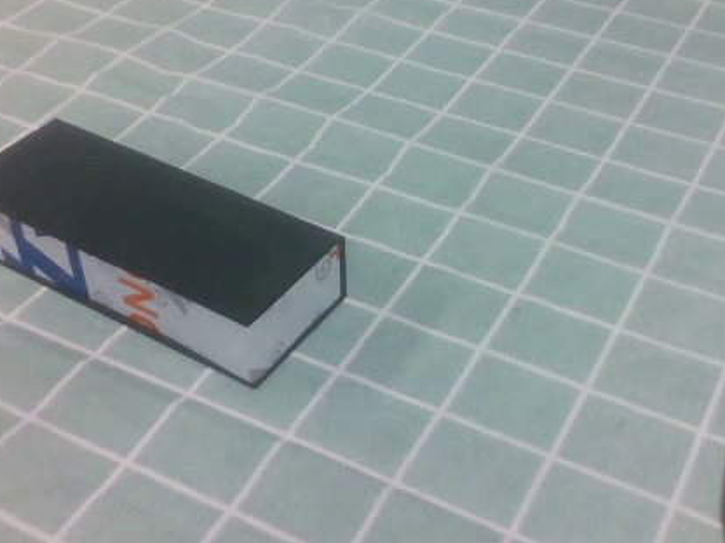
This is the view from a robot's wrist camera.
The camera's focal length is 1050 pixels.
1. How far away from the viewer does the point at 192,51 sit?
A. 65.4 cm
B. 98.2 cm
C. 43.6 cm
A. 65.4 cm
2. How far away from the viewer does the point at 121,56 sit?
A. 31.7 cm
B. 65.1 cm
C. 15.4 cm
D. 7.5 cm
B. 65.1 cm
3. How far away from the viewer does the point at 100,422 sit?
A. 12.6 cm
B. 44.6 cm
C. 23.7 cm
B. 44.6 cm
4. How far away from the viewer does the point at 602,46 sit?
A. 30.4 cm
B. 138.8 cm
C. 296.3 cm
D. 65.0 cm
D. 65.0 cm
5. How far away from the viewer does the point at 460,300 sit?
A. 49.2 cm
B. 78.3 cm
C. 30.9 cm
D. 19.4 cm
A. 49.2 cm
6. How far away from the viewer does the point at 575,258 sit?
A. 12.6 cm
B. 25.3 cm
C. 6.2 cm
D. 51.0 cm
D. 51.0 cm
